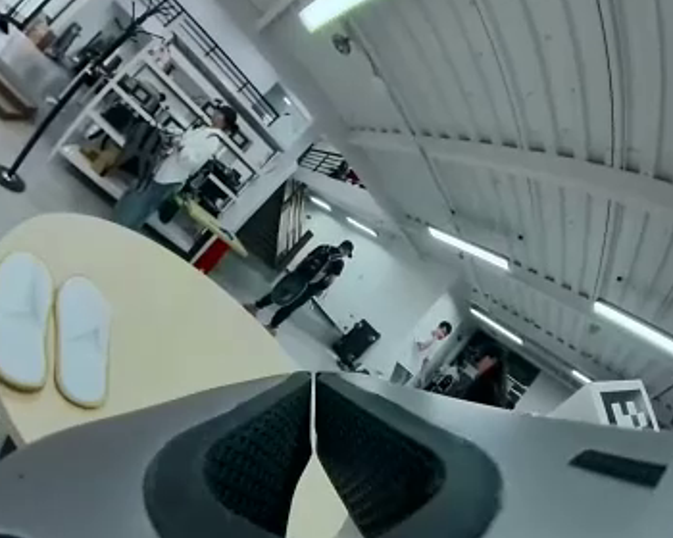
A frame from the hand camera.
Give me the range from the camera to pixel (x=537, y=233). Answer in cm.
302.4 cm
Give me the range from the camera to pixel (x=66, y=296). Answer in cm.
39.4 cm
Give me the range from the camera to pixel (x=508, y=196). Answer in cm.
291.3 cm
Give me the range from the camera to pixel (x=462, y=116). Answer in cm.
242.3 cm
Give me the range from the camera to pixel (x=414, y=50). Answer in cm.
209.3 cm
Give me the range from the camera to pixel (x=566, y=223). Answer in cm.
251.8 cm
